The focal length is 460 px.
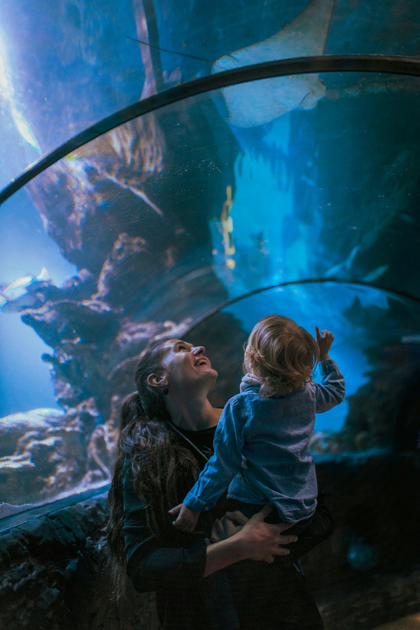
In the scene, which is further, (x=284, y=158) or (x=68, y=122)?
(x=284, y=158)

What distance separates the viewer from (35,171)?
4.88ft

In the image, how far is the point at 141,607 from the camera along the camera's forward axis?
119 centimetres

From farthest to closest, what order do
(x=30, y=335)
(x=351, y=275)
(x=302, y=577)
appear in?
1. (x=351, y=275)
2. (x=30, y=335)
3. (x=302, y=577)

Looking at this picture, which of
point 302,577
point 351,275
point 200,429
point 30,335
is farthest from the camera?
point 351,275

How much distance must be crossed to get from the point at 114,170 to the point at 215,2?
62cm

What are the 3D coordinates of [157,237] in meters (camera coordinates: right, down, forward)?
(-0.22, -0.32, 1.93)

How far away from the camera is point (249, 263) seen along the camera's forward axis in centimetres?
207

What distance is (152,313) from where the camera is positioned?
2.24 metres

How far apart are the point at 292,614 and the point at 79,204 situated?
56.7 inches

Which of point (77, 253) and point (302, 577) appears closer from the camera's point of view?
point (302, 577)

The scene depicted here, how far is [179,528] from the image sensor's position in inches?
44.6

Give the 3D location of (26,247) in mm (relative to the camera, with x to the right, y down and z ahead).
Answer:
(-661, -243, 1673)

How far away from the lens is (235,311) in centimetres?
204

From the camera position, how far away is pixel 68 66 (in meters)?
1.37

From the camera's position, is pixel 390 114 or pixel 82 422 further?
pixel 82 422

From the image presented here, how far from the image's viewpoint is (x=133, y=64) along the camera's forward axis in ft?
4.48

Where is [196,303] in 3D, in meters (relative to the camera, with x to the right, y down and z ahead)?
(-0.07, -0.06, 2.25)

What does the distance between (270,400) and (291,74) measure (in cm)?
97

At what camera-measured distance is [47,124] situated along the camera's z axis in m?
1.46

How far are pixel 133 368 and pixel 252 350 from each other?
1.26 meters

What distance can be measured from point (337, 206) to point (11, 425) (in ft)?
5.08

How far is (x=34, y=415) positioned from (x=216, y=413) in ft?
2.68
